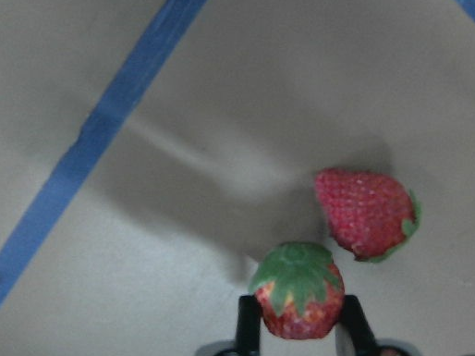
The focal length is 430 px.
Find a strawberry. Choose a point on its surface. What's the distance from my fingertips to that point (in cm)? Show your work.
Where the fingertips would meet: pixel (298, 322), depth ≈ 16.0 cm
Strawberry: pixel (298, 287), depth ≈ 13.8 cm
Ahead = object depth - fingertip depth = 13.8 - 16.0 = -2.2 cm
Right of the fingertips ≈ -0.2 cm
Down from the fingertips ≈ -2.0 cm
Distance = sqrt(ahead^2 + right^2 + down^2) = sqrt((-2.2)^2 + (-0.2)^2 + (-2.0)^2) = 3.0 cm
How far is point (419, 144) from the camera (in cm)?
16.3
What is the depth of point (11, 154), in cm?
13.6
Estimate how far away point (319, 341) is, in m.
0.184
